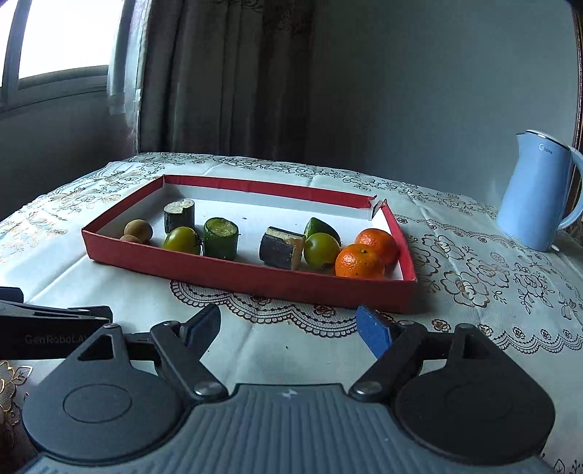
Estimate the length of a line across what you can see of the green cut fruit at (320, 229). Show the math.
True size ~ 3.5 cm
Edge pixels: (305, 227), (338, 233)
Size in pixels = sqrt((338 - 305)**2 + (233 - 227)**2) = 34 px
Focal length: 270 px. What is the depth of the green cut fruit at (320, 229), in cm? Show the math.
Distance from the camera = focal length * true size / size in pixels = 270 * 3.5 / 34 = 27.8 cm
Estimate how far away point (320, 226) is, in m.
0.279
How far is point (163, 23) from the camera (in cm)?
52.7
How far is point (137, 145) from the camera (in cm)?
66.2
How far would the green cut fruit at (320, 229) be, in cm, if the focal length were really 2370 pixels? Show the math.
Distance from the camera = focal length * true size / size in pixels = 2370 * 3.5 / 34 = 244.0 cm
